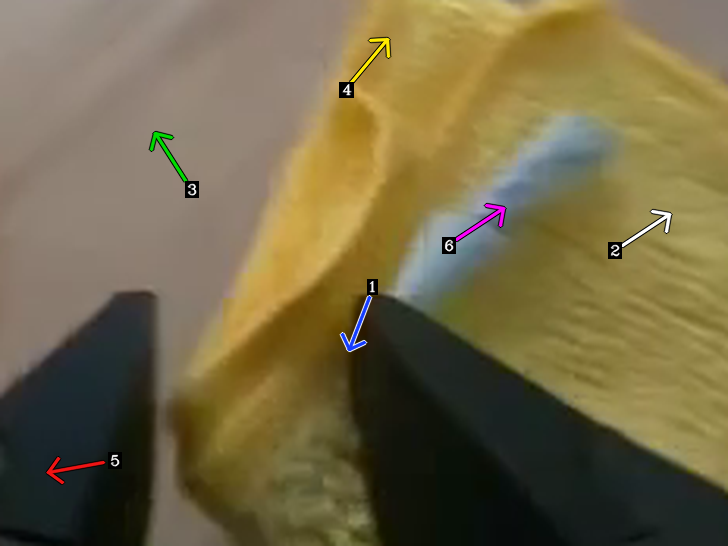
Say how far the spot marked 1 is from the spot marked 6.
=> I'd say 0.024 m.
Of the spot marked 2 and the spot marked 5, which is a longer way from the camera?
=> The spot marked 2 lies farther out.
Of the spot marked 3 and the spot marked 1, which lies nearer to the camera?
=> The spot marked 1 is the nearer one.
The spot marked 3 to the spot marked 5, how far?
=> Somewhere around 0.113 m.
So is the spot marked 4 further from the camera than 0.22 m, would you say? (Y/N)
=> N
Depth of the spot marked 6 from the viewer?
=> It's about 0.118 m away.
